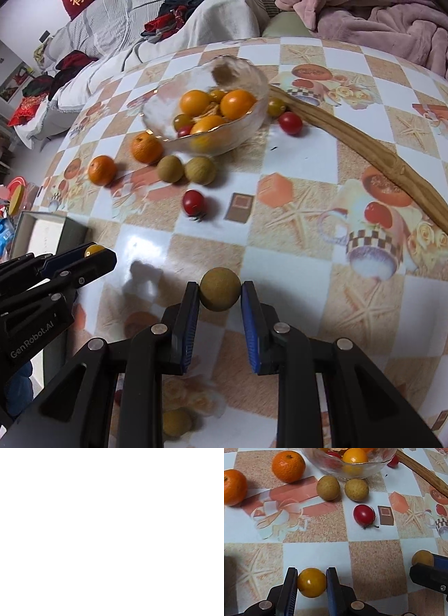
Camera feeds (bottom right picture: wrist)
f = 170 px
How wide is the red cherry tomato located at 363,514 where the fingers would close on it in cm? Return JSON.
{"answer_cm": 2.5}
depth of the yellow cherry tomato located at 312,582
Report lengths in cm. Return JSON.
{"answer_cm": 11.2}
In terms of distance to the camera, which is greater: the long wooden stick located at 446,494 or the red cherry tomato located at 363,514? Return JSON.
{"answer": "long wooden stick"}
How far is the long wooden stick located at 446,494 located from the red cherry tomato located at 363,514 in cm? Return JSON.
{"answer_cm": 18.8}
